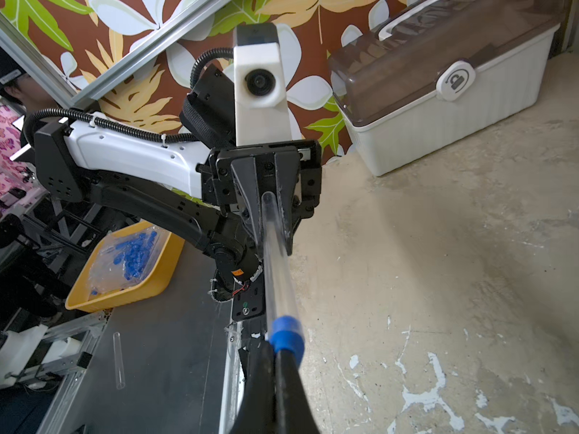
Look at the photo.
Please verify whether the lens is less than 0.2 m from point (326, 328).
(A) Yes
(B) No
(B)
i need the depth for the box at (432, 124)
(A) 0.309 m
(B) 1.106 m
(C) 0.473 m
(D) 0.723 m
(C)
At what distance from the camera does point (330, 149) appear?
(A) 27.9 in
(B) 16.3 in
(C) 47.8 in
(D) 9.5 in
(A)
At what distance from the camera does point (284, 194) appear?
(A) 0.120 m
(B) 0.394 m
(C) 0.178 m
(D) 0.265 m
(C)
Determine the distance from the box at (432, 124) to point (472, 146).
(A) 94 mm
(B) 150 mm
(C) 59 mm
(A)
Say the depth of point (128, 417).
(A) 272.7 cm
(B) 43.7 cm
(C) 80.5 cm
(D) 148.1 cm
(B)
